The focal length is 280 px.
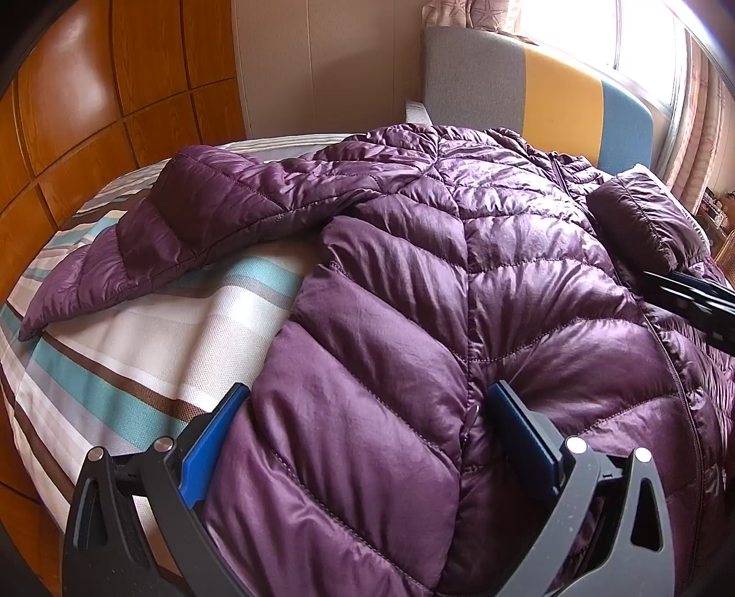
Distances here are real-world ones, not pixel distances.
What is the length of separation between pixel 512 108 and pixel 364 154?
0.89 m

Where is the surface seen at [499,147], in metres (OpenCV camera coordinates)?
(0.157, -0.188, 0.267)

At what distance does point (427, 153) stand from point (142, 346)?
28.2cm

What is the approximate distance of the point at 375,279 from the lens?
123 mm

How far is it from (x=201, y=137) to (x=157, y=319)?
1261 mm

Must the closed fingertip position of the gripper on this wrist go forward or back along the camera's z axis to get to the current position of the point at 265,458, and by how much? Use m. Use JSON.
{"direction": "back", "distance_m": 0.054}

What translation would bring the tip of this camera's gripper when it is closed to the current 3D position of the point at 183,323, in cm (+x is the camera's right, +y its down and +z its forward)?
(-10.9, -2.5, 1.3)

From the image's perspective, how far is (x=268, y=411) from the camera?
0.09 m

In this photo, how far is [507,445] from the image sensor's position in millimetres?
83

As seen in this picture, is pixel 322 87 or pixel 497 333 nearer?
pixel 497 333

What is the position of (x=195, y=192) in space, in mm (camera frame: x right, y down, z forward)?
(-131, -87, 174)

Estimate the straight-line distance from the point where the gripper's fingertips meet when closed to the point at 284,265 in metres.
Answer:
0.08

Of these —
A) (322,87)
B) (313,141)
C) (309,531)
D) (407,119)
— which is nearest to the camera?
(309,531)

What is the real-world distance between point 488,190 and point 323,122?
4.351 ft

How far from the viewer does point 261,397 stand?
0.09 m

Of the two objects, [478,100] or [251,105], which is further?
[251,105]

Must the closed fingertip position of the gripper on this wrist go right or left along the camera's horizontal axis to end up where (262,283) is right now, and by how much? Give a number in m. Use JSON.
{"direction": "left", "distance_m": 0.056}

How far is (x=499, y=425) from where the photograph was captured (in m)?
0.09

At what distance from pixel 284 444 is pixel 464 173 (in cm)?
23.1

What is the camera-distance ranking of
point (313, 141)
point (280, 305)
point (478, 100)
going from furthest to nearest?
point (478, 100)
point (313, 141)
point (280, 305)

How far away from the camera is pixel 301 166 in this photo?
0.20m

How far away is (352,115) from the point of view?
112.3 cm

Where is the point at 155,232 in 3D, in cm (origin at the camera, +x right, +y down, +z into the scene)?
(-16.8, -6.0, 17.4)

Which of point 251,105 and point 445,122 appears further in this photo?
point 251,105

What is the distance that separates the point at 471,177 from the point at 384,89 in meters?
1.19

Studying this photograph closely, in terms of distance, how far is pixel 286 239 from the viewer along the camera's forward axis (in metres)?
0.17

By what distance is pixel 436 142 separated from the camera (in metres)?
0.25
